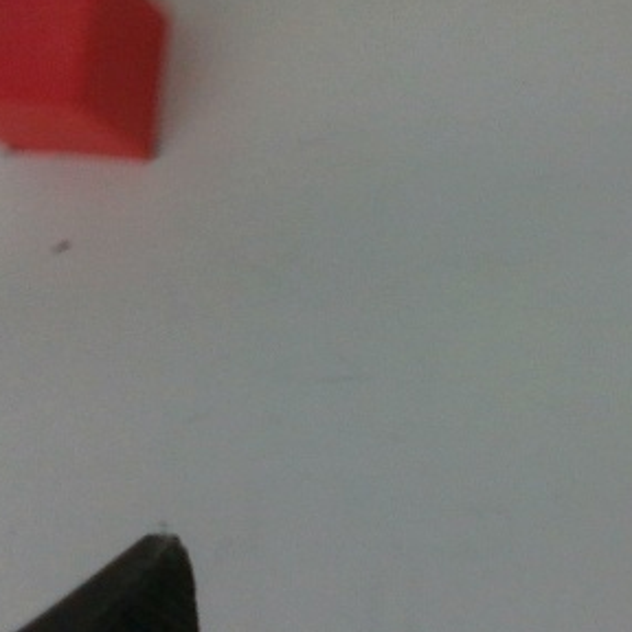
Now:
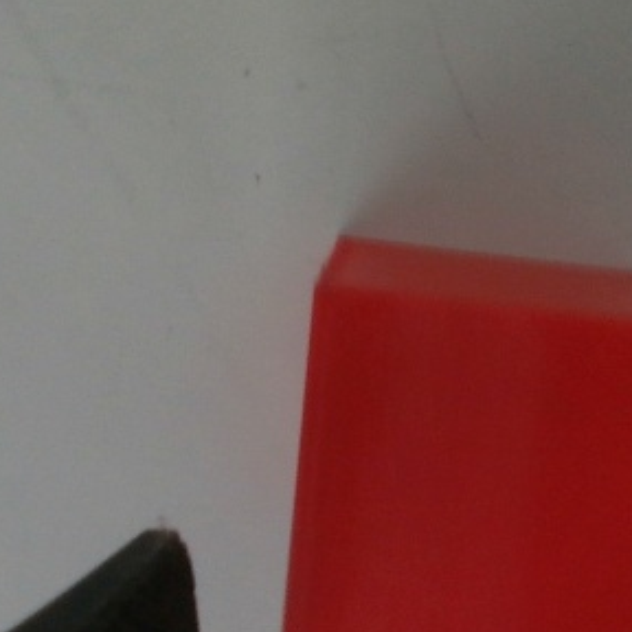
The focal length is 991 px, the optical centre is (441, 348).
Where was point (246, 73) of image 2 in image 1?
out of view
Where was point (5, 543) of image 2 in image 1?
out of view
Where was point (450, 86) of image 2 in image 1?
out of view
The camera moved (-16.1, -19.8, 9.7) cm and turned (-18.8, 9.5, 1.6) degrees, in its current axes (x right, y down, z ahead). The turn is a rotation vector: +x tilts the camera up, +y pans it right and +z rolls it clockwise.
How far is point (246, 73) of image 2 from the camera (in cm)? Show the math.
Match in image 1: out of view, so can't triangulate
Depth by eye ~ 15.1 cm
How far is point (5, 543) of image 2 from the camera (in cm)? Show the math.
Match in image 1: out of view, so can't triangulate
Depth by eye ~ 16.6 cm
